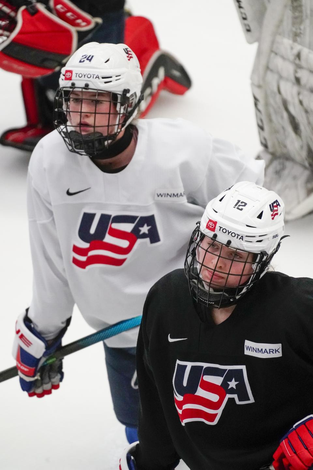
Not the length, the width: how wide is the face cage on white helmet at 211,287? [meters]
0.18
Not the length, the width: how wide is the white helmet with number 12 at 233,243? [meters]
0.19
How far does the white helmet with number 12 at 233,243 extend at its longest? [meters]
0.30
